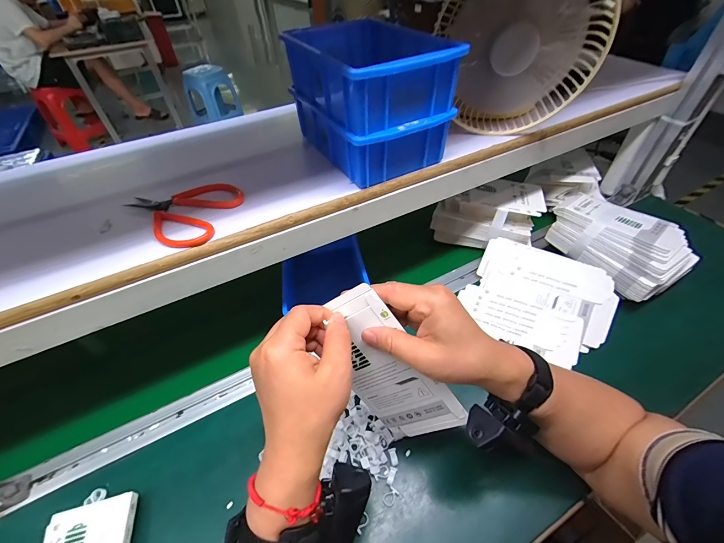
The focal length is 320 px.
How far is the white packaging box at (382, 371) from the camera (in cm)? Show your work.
Opposite edges: (334, 298), (434, 432)
True size parallel to the image plane ~ 15.7 cm
Size in pixels = sqrt((434 - 334)**2 + (432 - 298)**2) = 167 px
Depth = focal length * true size / size in pixels = 320 * 15.7 / 167 = 30.1 cm
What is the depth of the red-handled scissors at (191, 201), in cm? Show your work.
Opposite edges: (126, 206), (236, 187)
True size parallel to the image plane ~ 12.2 cm
Size in pixels = sqrt((236 - 126)**2 + (206 - 187)**2) = 112 px
Depth = focal length * true size / size in pixels = 320 * 12.2 / 112 = 34.9 cm
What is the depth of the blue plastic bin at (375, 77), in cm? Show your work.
Opposite edges: (291, 75), (470, 47)
True size parallel to the image plane ~ 20.8 cm
Size in pixels = sqrt((470 - 291)**2 + (75 - 47)**2) = 181 px
Depth = focal length * true size / size in pixels = 320 * 20.8 / 181 = 36.8 cm
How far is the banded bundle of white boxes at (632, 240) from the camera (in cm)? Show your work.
Opposite edges: (566, 196), (679, 279)
True size parallel to the image plane ~ 23.8 cm
Size in pixels = sqrt((679 - 566)**2 + (279 - 196)**2) = 140 px
Depth = focal length * true size / size in pixels = 320 * 23.8 / 140 = 54.4 cm
